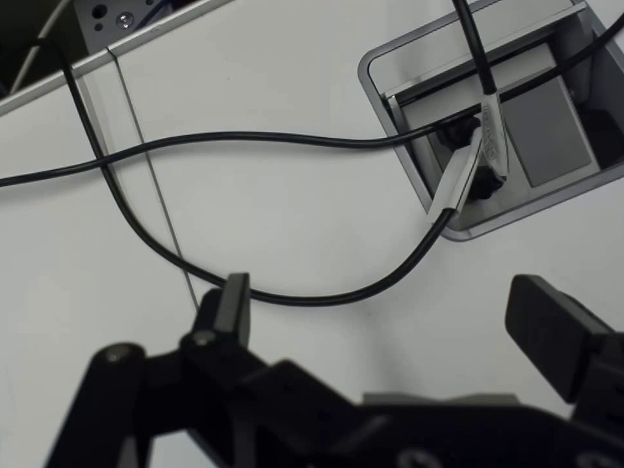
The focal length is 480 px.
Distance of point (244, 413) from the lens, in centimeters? Looks like 9.5 centimeters.
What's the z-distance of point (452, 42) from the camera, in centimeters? It's roughly 35.8 centimeters from the lens.
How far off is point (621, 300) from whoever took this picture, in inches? Point (621, 300) sits about 12.0 inches away.
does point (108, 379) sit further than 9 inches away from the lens no
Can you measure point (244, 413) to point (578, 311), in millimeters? My estimate is 98 millimeters.
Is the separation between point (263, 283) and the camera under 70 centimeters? yes
